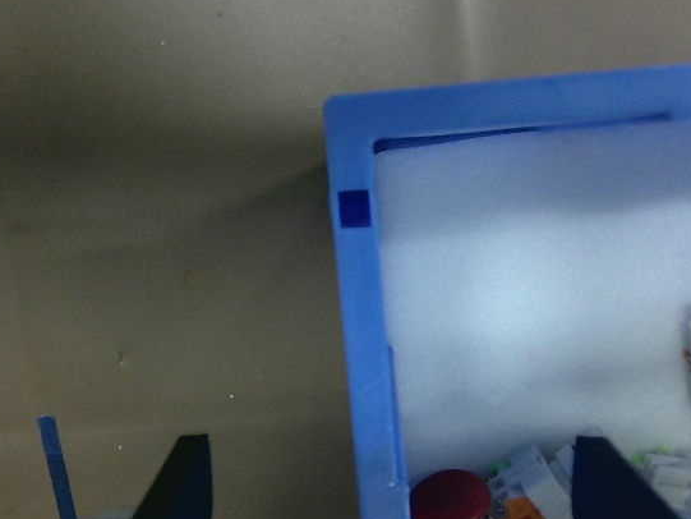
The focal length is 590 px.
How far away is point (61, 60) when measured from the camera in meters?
0.278

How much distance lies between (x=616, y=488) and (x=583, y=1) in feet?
0.733

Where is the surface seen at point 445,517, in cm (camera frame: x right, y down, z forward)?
(4.4, 11.4, 26.3)

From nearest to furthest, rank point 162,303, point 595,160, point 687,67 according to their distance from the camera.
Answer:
1. point 687,67
2. point 595,160
3. point 162,303

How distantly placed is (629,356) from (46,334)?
286 mm

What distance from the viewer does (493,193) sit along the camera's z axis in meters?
0.267

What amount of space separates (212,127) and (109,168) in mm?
55

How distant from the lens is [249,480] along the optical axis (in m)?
0.311

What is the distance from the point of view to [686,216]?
26.7 cm

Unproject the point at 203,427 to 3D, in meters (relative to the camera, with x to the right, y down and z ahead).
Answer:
(-0.074, 0.088, 0.307)

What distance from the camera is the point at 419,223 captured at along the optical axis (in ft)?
0.884

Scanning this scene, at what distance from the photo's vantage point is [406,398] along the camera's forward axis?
0.920 ft

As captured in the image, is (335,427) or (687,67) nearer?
(687,67)

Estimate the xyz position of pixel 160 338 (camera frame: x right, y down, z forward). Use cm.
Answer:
(-9.4, 4.0, 29.9)

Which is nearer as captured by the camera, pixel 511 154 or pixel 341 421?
pixel 511 154

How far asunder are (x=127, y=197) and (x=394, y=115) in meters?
0.185

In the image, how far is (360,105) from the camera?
0.146m

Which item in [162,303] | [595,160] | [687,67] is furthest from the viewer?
[162,303]

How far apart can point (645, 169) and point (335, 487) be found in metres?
0.216

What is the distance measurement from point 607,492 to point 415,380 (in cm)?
15.8

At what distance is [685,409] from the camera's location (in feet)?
0.909

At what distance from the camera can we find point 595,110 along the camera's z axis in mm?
145

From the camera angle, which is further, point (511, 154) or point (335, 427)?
point (335, 427)
